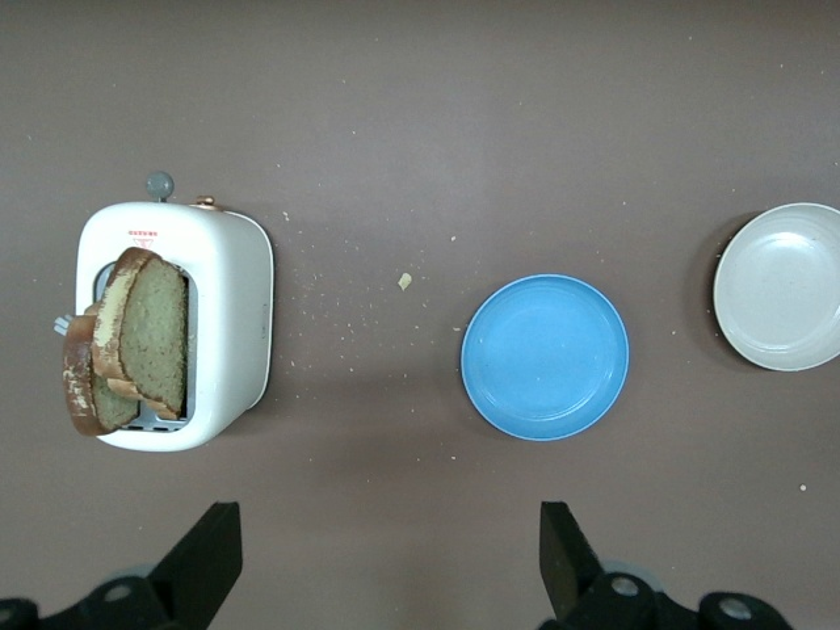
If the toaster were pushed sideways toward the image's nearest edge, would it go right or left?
left
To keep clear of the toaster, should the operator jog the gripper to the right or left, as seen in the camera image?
right
